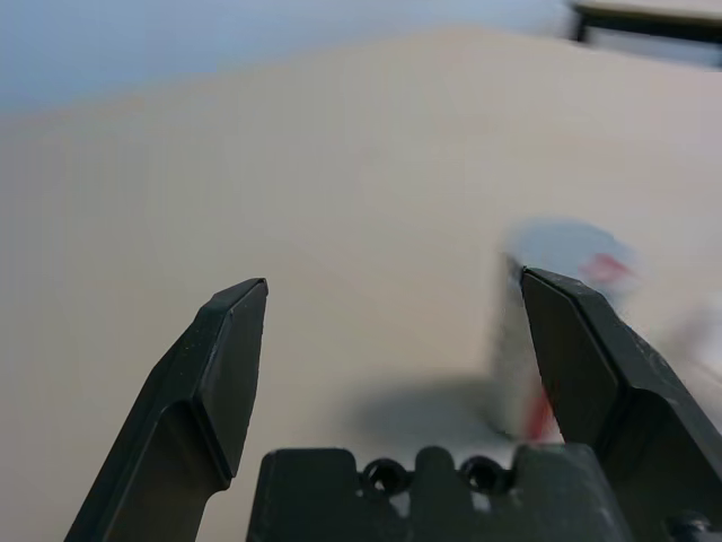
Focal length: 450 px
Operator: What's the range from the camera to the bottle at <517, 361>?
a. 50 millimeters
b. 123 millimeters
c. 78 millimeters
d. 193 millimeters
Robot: d
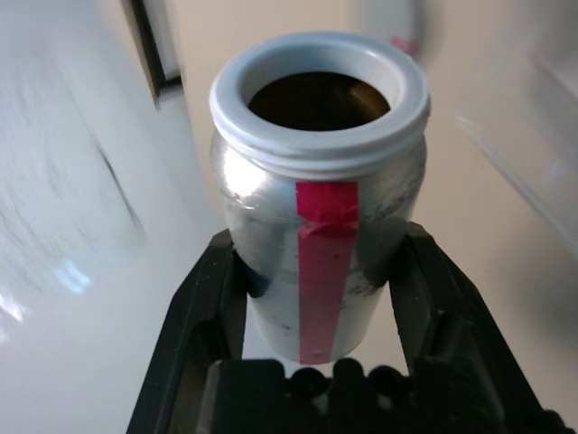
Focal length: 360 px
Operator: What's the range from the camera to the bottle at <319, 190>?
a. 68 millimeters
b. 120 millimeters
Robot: a
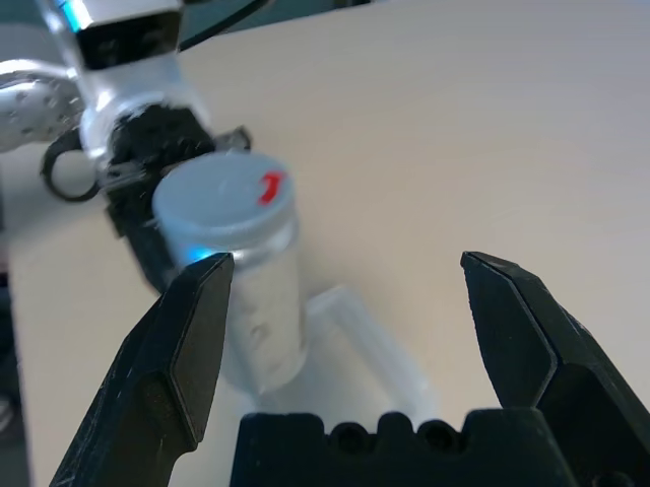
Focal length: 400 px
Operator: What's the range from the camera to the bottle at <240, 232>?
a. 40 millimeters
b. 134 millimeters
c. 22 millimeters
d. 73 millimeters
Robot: b
